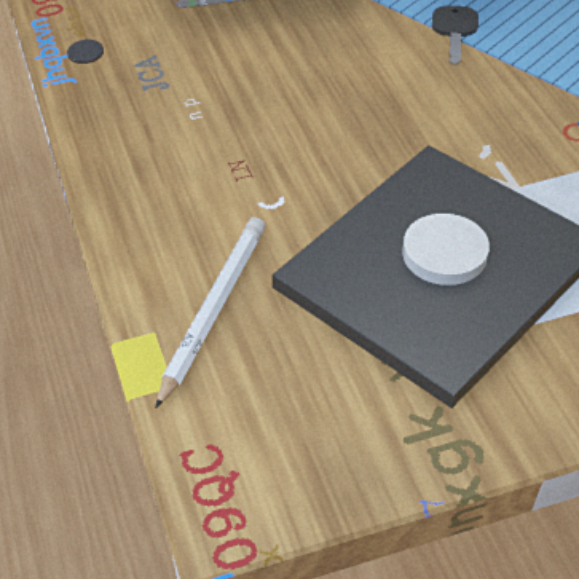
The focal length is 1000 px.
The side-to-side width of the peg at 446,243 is 39 mm.
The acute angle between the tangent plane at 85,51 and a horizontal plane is 1°.
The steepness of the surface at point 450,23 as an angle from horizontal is 1°.
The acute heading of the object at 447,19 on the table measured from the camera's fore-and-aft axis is 6°.
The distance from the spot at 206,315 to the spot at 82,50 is 229 mm.
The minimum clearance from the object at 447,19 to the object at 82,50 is 197 mm.
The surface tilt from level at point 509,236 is 0°.
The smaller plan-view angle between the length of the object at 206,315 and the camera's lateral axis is 69°.
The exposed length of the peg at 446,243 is 7 mm.
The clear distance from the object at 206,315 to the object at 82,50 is 169 mm.
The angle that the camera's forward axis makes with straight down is 41°.
